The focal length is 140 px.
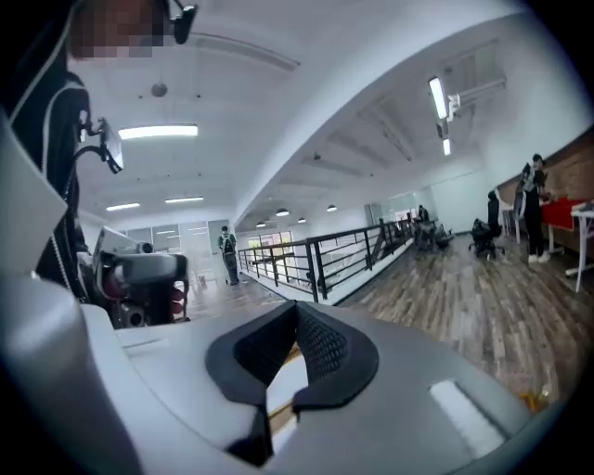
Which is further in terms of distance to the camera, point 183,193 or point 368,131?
point 183,193

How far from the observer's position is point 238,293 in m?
3.069

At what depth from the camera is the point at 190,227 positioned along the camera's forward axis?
4.453m

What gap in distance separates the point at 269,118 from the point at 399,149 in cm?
441.2

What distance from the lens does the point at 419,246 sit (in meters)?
3.260

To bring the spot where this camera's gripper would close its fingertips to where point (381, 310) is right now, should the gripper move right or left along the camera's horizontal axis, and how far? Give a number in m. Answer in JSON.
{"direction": "right", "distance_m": 1.032}

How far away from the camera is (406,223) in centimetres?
503.0

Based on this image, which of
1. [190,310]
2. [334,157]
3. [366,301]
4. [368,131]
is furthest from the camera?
[334,157]

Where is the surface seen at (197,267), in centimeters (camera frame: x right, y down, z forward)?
(-364.5, 133.2, 441.4)

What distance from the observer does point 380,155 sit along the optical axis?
424.8 cm

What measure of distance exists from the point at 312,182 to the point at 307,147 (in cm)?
428.7

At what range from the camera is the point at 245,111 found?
2104mm

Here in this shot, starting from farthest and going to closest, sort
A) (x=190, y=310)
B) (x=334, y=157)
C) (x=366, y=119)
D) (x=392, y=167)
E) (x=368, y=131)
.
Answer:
(x=392, y=167)
(x=334, y=157)
(x=368, y=131)
(x=366, y=119)
(x=190, y=310)

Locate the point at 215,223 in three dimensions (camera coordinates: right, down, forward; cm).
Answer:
(-311.4, -31.3, 494.0)

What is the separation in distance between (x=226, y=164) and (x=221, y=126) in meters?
1.480

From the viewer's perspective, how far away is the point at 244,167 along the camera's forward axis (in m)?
3.729

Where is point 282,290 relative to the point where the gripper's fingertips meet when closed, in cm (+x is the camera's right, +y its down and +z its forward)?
(-26.8, 108.4, 244.0)

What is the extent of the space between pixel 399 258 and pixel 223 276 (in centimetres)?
585.1

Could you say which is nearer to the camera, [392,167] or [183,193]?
[183,193]

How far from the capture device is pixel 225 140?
2736 millimetres

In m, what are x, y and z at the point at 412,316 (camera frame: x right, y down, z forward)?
(1.219, 0.905, 1.094)

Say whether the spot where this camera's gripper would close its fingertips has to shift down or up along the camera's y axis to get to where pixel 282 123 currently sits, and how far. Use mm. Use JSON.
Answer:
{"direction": "up", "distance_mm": 1785}

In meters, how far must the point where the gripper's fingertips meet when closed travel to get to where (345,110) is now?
1.607

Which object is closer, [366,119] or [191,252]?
[366,119]

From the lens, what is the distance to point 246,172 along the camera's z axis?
3705mm

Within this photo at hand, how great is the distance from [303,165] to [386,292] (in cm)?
434.3

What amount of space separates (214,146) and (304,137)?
265.8 centimetres
